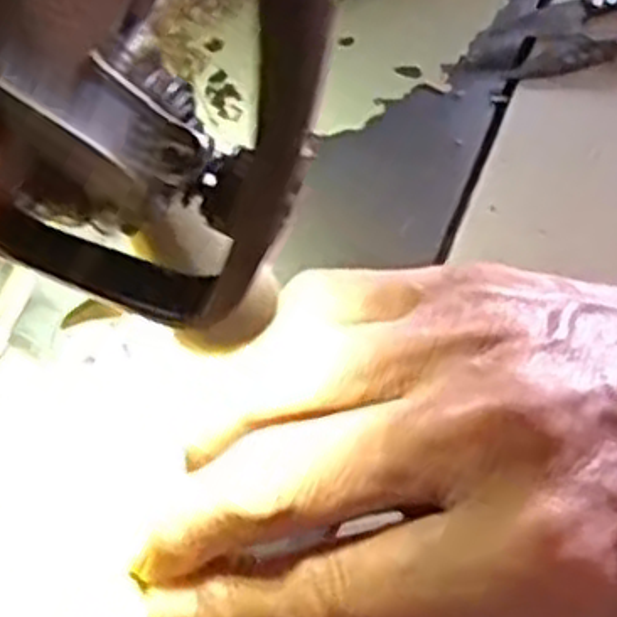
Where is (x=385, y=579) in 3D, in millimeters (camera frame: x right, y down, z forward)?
(14, 49, 205)

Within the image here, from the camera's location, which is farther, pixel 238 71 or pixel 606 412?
pixel 238 71

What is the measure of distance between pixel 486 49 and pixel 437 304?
0.126 metres

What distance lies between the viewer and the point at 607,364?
213mm

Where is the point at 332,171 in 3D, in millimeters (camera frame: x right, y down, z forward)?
(7, -39, 301)

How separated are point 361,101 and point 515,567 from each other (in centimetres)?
15.5

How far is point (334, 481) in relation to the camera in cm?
20.3

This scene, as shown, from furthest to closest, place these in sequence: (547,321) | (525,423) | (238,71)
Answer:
(238,71) > (547,321) > (525,423)

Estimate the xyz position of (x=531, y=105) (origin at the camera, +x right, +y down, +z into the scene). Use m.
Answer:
(0.065, -0.059, 0.311)

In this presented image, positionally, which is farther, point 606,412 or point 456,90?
point 456,90

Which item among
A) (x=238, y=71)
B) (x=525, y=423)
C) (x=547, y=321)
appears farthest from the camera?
(x=238, y=71)

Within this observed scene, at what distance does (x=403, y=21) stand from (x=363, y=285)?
12.0 cm

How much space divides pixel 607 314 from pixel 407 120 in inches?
4.13

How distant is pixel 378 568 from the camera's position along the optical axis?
8.10 inches

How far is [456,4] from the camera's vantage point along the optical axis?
328 millimetres

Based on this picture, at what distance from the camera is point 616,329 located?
0.222 metres

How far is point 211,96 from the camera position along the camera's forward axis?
0.303m

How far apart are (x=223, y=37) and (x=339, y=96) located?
40 mm

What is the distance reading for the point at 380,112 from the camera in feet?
1.008

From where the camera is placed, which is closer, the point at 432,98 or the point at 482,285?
the point at 482,285

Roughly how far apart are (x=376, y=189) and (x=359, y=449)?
0.379 ft

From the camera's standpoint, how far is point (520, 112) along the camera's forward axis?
0.309 meters

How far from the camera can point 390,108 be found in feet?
1.015
